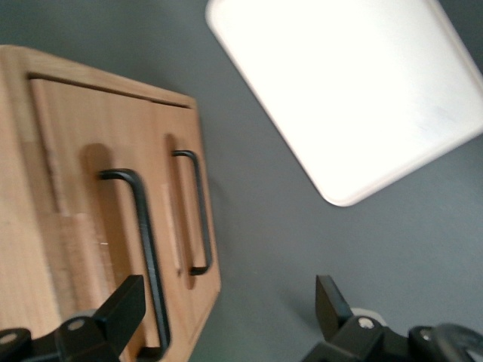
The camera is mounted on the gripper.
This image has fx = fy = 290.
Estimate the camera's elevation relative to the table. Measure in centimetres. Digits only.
48.0
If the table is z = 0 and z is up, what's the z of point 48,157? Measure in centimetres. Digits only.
32.1
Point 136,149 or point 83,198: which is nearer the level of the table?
point 136,149
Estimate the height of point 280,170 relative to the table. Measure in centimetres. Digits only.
0.0
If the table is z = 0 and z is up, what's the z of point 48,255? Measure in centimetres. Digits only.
33.6
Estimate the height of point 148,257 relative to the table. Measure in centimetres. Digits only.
28.5
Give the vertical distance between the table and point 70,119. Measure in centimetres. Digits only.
29.8
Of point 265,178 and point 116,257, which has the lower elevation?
point 265,178
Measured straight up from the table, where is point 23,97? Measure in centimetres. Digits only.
32.7
